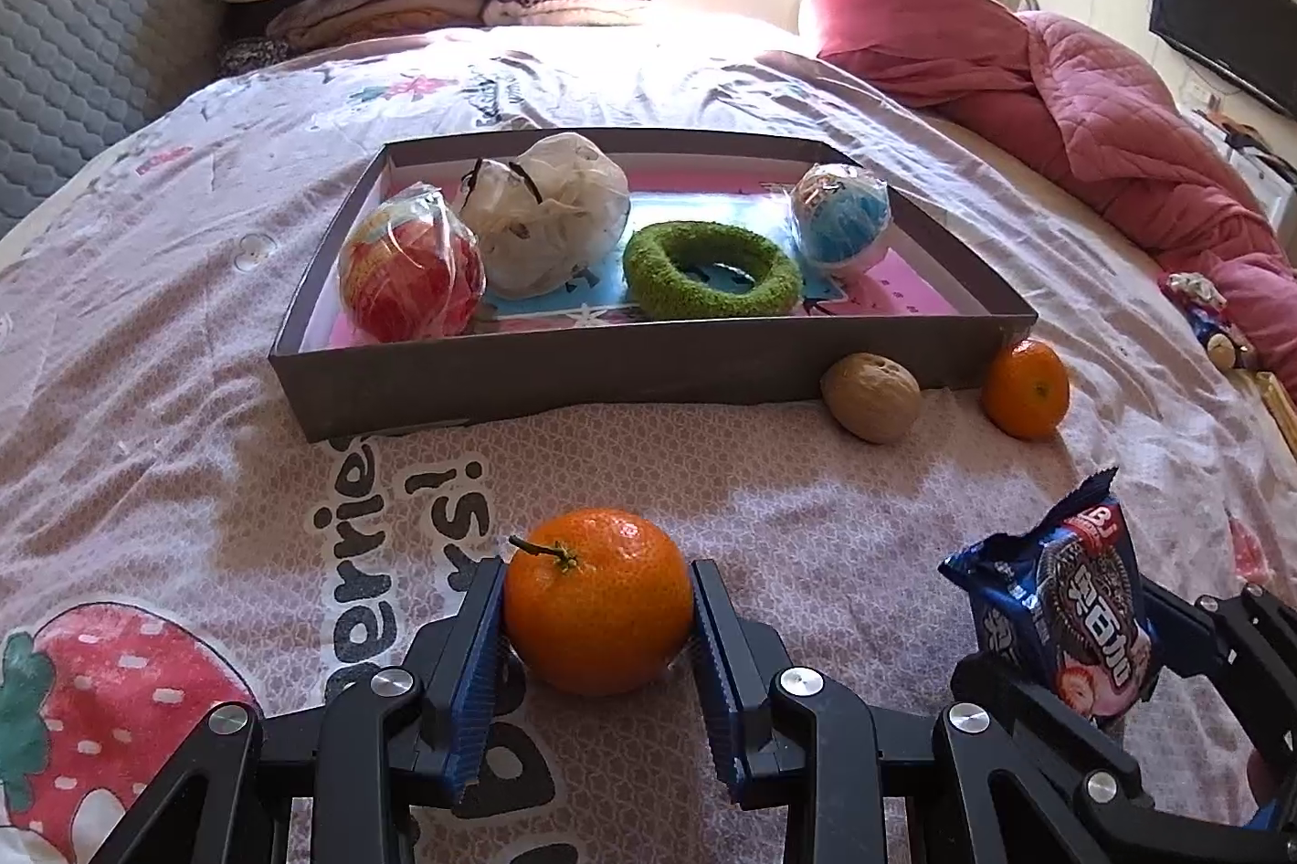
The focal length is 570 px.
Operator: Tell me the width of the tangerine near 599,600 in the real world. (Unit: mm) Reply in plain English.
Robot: The width across the tangerine near 599,600 works out to 36 mm.
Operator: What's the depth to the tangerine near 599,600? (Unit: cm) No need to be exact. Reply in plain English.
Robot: The tangerine near 599,600 is at a depth of 10 cm.
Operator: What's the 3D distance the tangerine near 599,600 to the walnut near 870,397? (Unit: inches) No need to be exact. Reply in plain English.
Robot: The tangerine near 599,600 and the walnut near 870,397 sit about 5 in from each other.
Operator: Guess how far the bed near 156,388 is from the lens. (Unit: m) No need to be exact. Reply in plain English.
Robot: The bed near 156,388 sits 0.18 m from the camera.
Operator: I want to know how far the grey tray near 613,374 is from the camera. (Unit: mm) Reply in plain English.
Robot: Relative to the camera, the grey tray near 613,374 sits at a depth of 174 mm.
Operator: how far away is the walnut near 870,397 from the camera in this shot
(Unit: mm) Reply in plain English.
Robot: The walnut near 870,397 appears at a camera distance of 165 mm.
